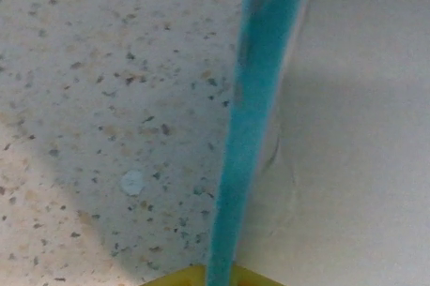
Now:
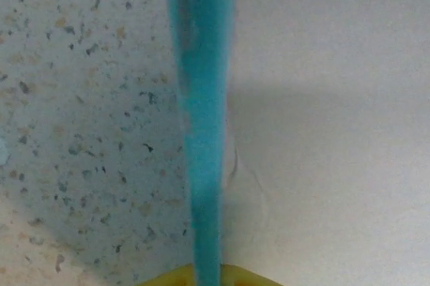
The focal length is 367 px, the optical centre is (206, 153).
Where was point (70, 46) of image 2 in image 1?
[211, 97]
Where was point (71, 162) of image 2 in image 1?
[194, 201]
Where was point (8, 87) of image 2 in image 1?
[152, 128]
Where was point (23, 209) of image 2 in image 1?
[147, 236]
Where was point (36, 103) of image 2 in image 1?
[173, 145]
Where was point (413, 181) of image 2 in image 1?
out of view
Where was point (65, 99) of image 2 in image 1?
[198, 144]
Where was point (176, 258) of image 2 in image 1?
out of view
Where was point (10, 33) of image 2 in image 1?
[162, 80]
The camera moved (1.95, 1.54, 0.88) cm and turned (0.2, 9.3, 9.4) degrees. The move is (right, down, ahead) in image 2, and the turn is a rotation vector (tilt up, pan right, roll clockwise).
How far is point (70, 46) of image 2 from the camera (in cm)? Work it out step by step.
Same point in image 1: (211, 97)
Lens distortion: small
Without the rotation = (211, 97) rotated by (-0.2, -9.3, -9.4) degrees = (142, 102)
Parallax in x = 142 − 70 = 72 px
Pixels from centre = 142 − 206 = -64 px
Depth = (focal length × move right − pixels from centre × move ahead) / parallax = (367 × 1.95 − (-64) × 0.88) / 72 = (715.65 − (-56.32)) / 72 = 771.97 / 72 = 10.7 cm
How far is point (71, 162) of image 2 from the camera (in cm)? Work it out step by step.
Same point in image 1: (194, 201)
Lens distortion: small
Without the rotation = (194, 201) rotated by (-0.2, -9.3, -9.4) degrees = (142, 209)
Parallax in x = 142 − 71 = 71 px
Pixels from centre = 142 − 206 = -64 px
Depth = (focal length × move right − pixels from centre × move ahead) / parallax = (367 × 1.95 − (-64) × 0.88) / 71 = (715.65 − (-56.32)) / 71 = 771.97 / 71 = 10.9 cm
